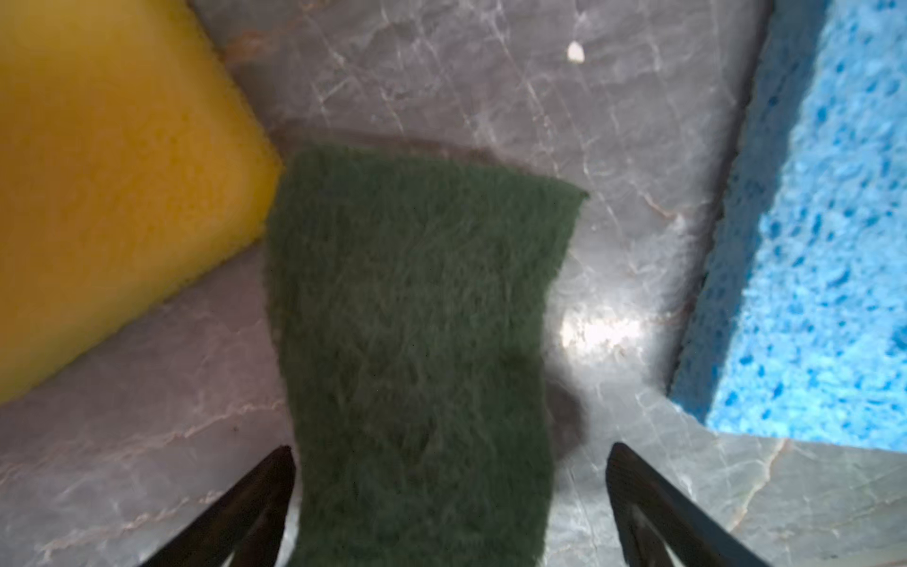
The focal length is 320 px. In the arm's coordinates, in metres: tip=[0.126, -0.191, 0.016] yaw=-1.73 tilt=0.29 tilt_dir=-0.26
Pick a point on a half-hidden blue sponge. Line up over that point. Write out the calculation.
Half-hidden blue sponge: at (795, 353)
Where the gripper would land: (447, 466)
Offset right in the image ≈ 0.095 m
Offset up in the image ≈ 0.032 m
Image right, in the arm's axes = (cos(yaw), sin(yaw)) = (cos(-1.73), sin(-1.73)) = (-0.159, -0.987)
Image up, in the arm's axes = (-sin(yaw), cos(yaw)) = (0.987, -0.159)
Move = offset right × image right + offset up × image up = 0.095 × (-0.159, -0.987) + 0.032 × (0.987, -0.159) = (0.016, -0.099) m
New position = tip + move = (0.126, -0.191) + (0.016, -0.099) = (0.142, -0.290) m
Distance to move = √(0.016² + (-0.099)²) = 0.100 m
Lined up to begin with (within 0.02 m)? 0.100 ≥ 0.02, so no
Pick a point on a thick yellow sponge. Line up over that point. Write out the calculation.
Thick yellow sponge: at (140, 162)
Where the gripper would land: (447, 466)
Offset right in the image ≈ -0.062 m
Offset up in the image ≈ 0.077 m
Image right, in the arm's axes = (cos(yaw), sin(yaw)) = (cos(-1.73), sin(-1.73)) = (-0.159, -0.987)
Image up, in the arm's axes = (-sin(yaw), cos(yaw)) = (0.987, -0.159)
Move = offset right × image right + offset up × image up = -0.062 × (-0.159, -0.987) + 0.077 × (0.987, -0.159) = (0.086, 0.049) m
New position = tip + move = (0.126, -0.191) + (0.086, 0.049) = (0.212, -0.142) m
Distance to move = √(0.086² + 0.049²) = 0.099 m
Lined up to begin with (within 0.02 m)? 0.099 ≥ 0.02, so no
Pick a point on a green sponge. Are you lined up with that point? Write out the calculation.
Green sponge: at (417, 251)
Where the gripper would land: (447, 466)
Offset right in the image ≈ -0.008 m
Offset up in the image ≈ 0.060 m
Image right, in the arm's axes = (cos(yaw), sin(yaw)) = (cos(-1.73), sin(-1.73)) = (-0.159, -0.987)
Image up, in the arm's axes = (-sin(yaw), cos(yaw)) = (0.987, -0.159)
Move = offset right × image right + offset up × image up = -0.008 × (-0.159, -0.987) + 0.060 × (0.987, -0.159) = (0.060, -0.002) m
New position = tip + move = (0.126, -0.191) + (0.060, -0.002) = (0.186, -0.193) m
Distance to move = √(0.060² + (-0.002)²) = 0.060 m
Lined up (within 0.02 m)? 0.060 ≥ 0.02, so no
